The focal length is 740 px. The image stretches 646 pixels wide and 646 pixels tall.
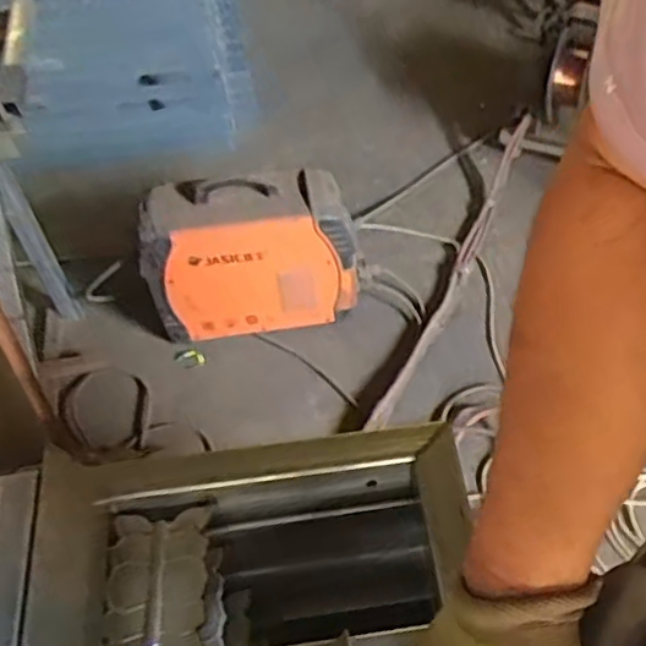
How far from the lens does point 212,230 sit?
1644mm

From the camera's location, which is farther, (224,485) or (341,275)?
(341,275)

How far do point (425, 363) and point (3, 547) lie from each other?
126.7cm

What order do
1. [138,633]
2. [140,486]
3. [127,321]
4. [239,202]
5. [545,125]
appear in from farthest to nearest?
1. [545,125]
2. [127,321]
3. [239,202]
4. [140,486]
5. [138,633]

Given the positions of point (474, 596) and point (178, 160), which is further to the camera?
point (178, 160)

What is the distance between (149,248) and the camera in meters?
1.65

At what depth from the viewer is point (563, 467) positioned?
12.47 inches

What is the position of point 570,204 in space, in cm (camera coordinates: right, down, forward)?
(12.0, -5.7, 35.6)

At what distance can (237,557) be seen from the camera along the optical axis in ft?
2.25

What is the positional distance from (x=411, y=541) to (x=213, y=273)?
111.0cm

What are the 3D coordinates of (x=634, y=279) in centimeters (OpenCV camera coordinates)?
(14.6, -2.1, 33.7)

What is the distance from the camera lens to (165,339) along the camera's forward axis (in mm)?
1867

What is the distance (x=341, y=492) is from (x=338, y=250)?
43.93 inches

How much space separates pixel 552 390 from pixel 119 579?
1.350 feet

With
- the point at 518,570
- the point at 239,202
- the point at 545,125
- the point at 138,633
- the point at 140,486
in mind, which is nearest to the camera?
the point at 518,570

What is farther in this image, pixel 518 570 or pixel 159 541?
pixel 159 541

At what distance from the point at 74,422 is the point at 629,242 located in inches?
57.48

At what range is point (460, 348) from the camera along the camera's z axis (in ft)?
5.82

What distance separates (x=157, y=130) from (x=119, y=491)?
5.813ft

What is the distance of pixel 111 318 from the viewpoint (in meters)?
1.90

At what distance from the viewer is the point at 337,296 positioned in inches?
70.54

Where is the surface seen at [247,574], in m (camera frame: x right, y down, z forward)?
(-0.070, 0.237, 0.693)

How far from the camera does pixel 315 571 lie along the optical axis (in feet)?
2.29
